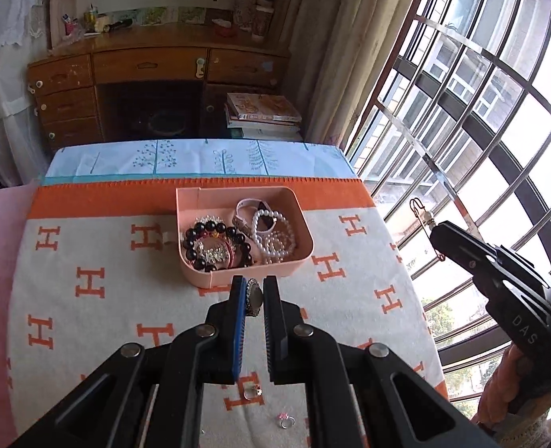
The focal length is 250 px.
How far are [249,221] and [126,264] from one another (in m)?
0.18

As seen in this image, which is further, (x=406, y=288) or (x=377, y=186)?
(x=377, y=186)

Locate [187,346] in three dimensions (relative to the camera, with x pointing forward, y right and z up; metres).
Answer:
(0.067, -0.027, -0.039)

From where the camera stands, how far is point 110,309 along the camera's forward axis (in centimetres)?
22.9

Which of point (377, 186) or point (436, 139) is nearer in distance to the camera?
point (436, 139)

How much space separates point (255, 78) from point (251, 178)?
2.255 feet

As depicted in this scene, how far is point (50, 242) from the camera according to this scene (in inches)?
9.42

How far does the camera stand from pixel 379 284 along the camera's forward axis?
35.4cm

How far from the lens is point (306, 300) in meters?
0.31

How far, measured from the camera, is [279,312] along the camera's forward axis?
0.300ft

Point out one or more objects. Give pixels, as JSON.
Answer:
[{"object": "dark bead bracelet", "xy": [202, 230]}, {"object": "pink jewelry box", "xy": [294, 262]}, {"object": "barred window", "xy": [502, 124]}]

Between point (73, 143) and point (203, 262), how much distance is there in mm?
1091

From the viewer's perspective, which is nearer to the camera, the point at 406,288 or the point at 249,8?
the point at 406,288

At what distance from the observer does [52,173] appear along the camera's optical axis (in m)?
0.30

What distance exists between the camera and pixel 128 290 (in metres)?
0.25

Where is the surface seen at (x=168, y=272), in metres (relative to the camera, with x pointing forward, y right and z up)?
(0.281, -0.131, -0.060)

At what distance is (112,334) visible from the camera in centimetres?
21.4

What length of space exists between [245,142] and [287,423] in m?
0.47
